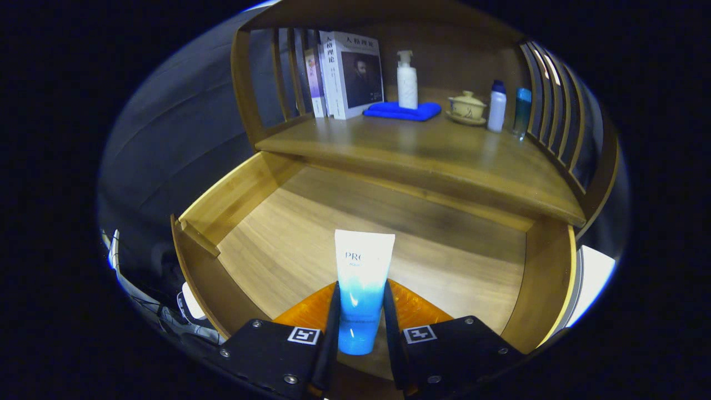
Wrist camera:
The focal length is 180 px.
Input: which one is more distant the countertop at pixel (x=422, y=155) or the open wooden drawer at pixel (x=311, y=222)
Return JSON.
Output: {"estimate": "open wooden drawer"}
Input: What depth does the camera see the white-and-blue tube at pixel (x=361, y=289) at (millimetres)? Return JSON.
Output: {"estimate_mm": 120}
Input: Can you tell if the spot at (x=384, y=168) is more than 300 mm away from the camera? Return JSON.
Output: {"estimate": false}
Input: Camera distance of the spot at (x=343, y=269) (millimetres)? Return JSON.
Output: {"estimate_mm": 124}
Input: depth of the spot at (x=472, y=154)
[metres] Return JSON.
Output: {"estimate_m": 0.181}
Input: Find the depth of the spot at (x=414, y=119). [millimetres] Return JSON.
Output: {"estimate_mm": 293}
